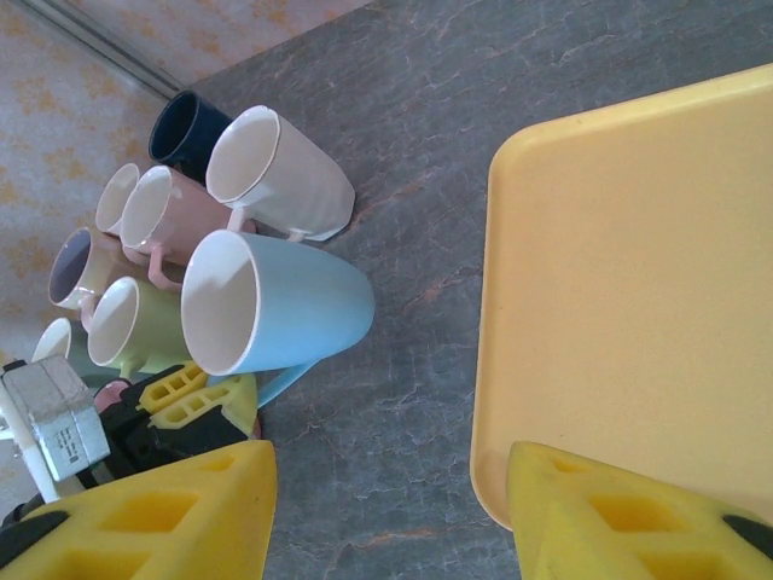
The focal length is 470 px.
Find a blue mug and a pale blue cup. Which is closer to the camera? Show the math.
Blue mug: at (189, 127), depth: about 54.8 cm
Pale blue cup: at (269, 302), depth: about 24.5 cm
Depths: 24.5 < 54.8
Answer: pale blue cup
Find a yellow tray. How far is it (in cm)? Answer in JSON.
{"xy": [626, 353], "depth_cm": 27.1}
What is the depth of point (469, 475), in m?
0.303
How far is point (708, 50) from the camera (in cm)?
30.0
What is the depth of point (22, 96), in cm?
63.4
